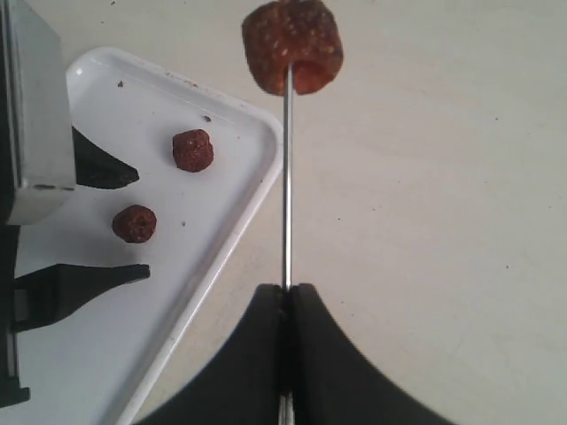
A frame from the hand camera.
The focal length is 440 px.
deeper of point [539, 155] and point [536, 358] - Point [539, 155]
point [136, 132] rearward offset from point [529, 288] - 8.9 centimetres
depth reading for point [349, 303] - 23.6 centimetres
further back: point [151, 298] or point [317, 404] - Point [151, 298]
